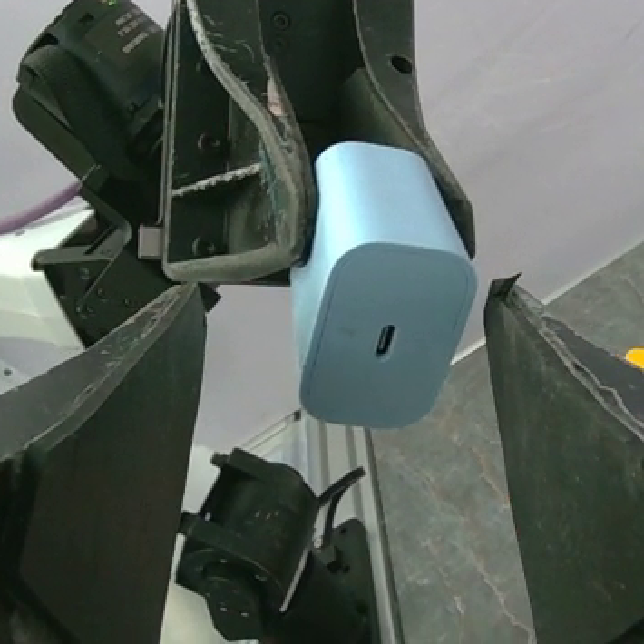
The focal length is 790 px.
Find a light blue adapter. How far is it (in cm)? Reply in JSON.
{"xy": [387, 282], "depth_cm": 13.6}
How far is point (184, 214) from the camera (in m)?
0.221
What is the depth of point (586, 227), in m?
0.783
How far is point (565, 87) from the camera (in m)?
0.734
